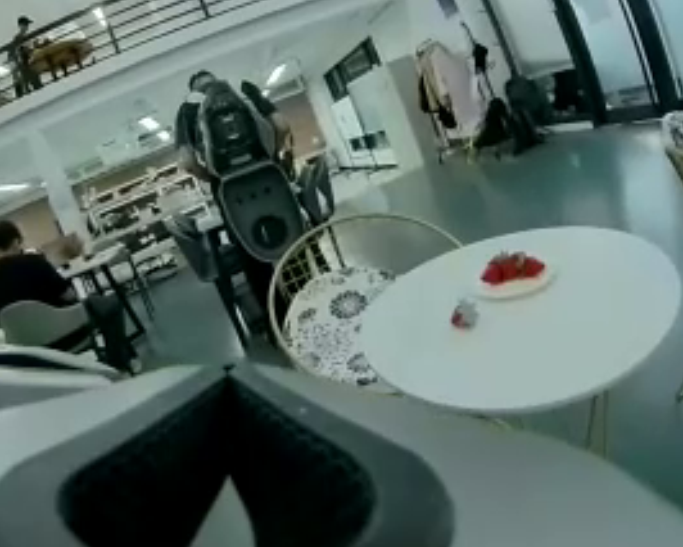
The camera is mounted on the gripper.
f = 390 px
the spot at <448, 142>/the spot at <121, 222> farther from lens = spot at <448, 142>
distance from camera to the spot at <512, 83> (feet) = 13.2
depth to the spot at <119, 222> (feet) = 13.8
closer to viewer the spot at <68, 378> vs the spot at <186, 3> = spot at <68, 378>
estimated depth of the spot at <78, 80> (feet) = 11.4
